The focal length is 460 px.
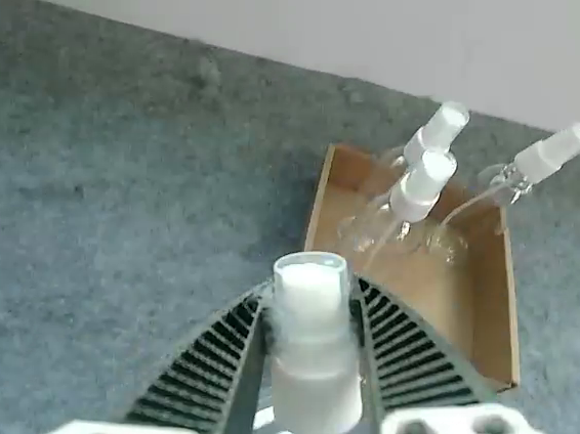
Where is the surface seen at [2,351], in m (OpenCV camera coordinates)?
(-0.159, 0.075, 0.260)

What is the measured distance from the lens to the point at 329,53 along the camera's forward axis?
1.493ft

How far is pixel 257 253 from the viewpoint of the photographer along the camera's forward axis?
0.336m

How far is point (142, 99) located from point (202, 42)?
0.099m

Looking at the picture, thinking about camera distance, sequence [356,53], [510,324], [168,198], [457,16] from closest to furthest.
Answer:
[510,324] < [168,198] < [457,16] < [356,53]

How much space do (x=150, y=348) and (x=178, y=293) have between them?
4.0 cm

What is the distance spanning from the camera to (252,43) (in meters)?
0.450

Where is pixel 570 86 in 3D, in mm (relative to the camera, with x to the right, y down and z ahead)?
(286, -133, 469)

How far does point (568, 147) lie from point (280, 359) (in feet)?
0.775

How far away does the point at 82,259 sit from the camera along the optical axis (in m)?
0.301

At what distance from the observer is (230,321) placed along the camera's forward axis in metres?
0.117

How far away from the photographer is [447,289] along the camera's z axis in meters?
0.359

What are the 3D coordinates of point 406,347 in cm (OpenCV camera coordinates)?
(2.5, 2.8, 9.9)

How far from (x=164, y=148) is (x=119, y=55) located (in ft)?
0.359

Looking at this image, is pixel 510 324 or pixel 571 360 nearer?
pixel 510 324

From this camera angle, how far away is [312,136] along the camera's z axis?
0.418 meters

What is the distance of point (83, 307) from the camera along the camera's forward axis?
284mm

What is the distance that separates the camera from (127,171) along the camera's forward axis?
347 mm

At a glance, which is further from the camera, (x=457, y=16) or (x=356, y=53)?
(x=356, y=53)

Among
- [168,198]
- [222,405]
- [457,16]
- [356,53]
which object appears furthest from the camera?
[356,53]

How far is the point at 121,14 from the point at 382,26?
23.9 centimetres

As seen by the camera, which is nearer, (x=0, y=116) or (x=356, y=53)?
(x=0, y=116)

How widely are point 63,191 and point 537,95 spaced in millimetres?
457
